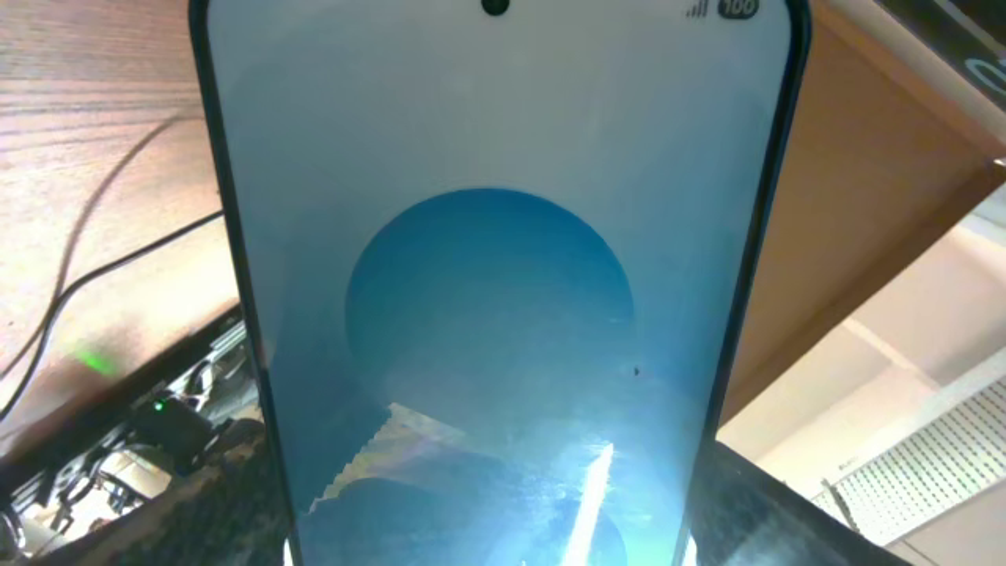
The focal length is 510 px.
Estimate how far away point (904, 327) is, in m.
2.760
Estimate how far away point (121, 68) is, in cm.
25.8
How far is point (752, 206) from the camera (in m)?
0.072
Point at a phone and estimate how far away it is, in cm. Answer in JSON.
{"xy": [497, 158], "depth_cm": 7.0}
